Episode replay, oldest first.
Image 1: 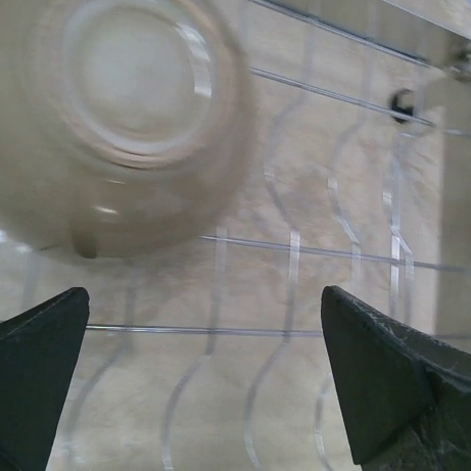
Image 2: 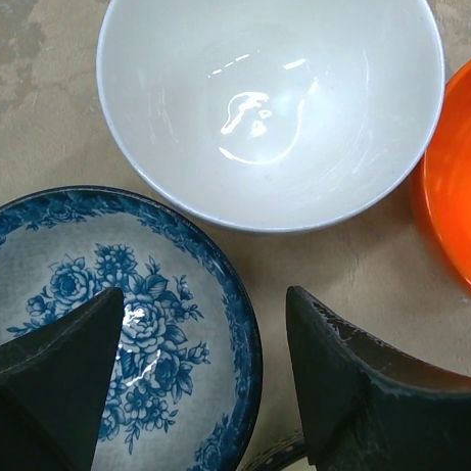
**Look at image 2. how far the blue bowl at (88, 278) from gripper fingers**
Roughly 2.2 inches

